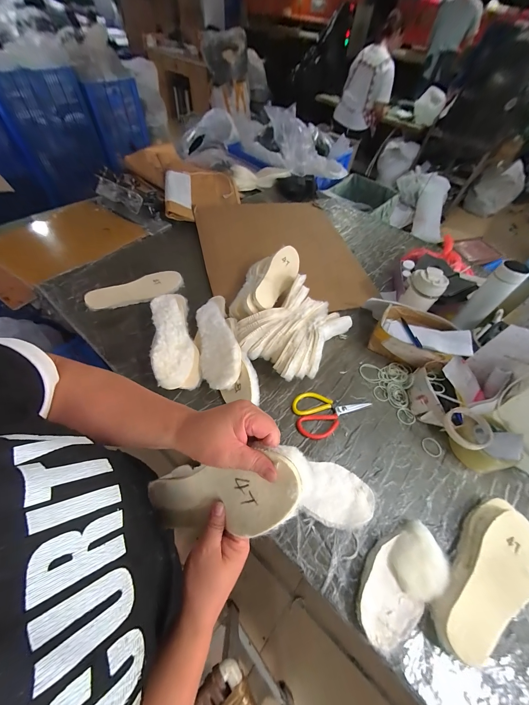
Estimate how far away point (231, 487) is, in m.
0.30
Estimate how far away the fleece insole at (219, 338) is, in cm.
61.0
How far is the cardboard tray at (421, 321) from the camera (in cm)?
68.3
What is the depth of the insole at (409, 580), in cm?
40.9
